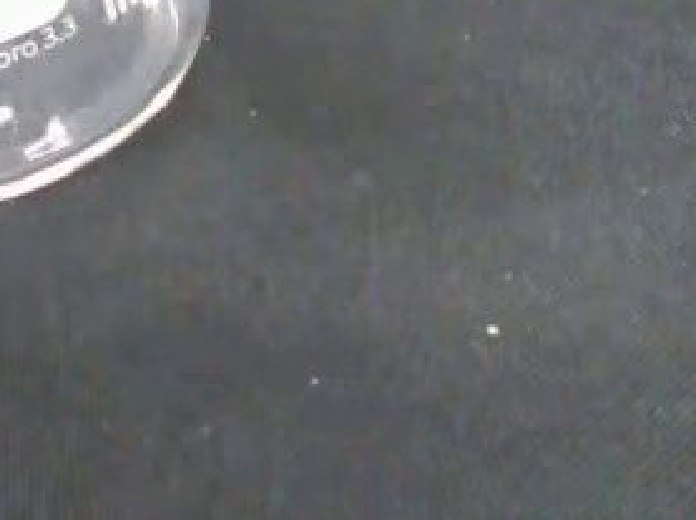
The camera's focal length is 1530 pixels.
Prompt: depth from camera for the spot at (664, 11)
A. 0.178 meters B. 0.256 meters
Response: A

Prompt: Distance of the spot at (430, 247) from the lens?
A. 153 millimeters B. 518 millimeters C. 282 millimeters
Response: A

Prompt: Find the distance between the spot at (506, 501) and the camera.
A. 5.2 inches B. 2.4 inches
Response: A

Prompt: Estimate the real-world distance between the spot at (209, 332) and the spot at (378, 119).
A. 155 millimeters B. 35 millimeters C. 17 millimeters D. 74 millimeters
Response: B

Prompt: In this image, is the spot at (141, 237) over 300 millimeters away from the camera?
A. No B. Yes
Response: A

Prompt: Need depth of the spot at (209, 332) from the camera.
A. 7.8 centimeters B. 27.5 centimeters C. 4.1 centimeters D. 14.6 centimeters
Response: D

